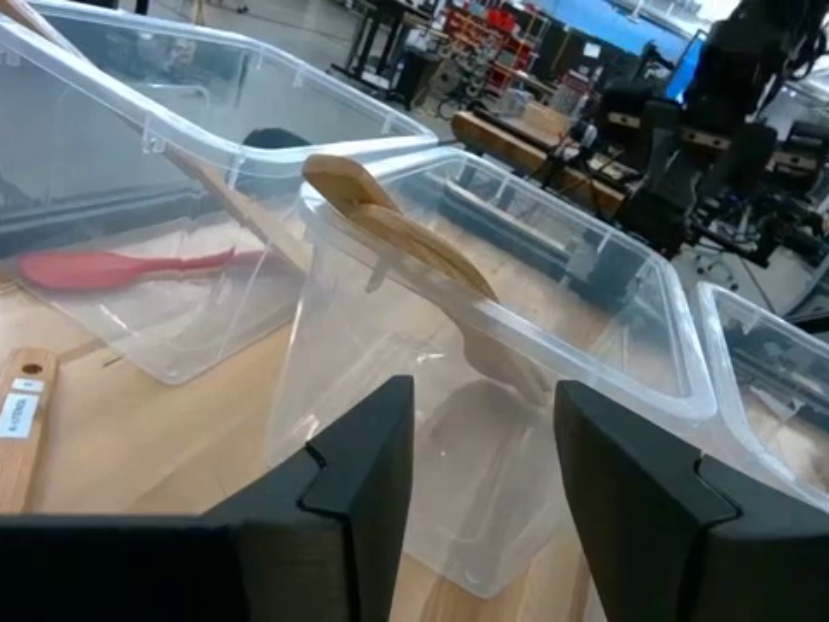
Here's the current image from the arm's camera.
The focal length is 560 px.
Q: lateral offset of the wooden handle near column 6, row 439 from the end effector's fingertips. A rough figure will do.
204 mm to the left

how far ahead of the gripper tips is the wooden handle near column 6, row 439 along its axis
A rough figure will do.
118 mm

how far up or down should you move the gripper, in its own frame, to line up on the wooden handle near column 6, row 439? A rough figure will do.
83 mm down

